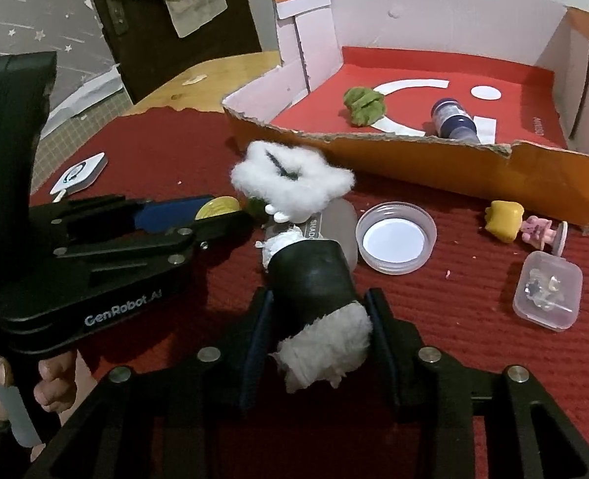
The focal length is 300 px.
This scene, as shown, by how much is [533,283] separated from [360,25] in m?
0.328

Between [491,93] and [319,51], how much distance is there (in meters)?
0.194

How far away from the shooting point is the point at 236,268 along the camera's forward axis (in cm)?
17.2

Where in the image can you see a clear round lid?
[394, 242]

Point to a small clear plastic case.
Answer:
(547, 295)

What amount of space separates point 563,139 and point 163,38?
4.476 ft

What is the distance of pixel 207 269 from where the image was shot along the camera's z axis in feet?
0.583

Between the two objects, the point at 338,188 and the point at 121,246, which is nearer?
the point at 121,246

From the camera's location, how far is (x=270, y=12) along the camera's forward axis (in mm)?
1253

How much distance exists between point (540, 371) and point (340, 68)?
369 mm

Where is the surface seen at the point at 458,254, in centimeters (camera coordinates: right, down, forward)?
(8.3, 0.9, 13.9)

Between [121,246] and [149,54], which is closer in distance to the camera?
[121,246]

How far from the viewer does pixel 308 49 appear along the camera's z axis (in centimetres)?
27.6

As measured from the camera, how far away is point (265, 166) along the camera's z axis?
0.507 ft

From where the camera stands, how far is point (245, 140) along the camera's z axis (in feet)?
0.748

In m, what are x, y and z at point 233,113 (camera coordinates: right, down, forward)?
(-0.046, -0.092, 0.208)

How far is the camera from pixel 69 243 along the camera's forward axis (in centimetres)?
13.8

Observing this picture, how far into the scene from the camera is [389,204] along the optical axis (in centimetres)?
15.8

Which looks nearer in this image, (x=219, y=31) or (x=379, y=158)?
(x=379, y=158)
